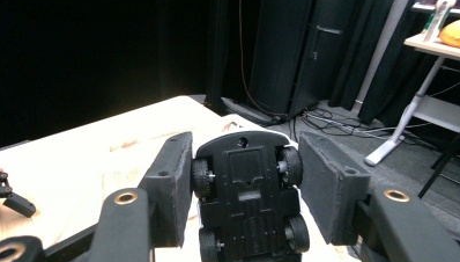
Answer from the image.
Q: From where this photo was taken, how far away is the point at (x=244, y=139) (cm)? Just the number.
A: 9.9
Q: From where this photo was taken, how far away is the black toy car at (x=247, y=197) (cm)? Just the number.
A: 9.4
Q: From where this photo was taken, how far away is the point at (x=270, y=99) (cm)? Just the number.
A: 169.1
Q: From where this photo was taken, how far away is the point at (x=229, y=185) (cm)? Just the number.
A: 9.4
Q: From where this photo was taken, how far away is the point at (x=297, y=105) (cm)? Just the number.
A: 173.9
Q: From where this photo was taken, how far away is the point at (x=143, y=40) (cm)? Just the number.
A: 130.1
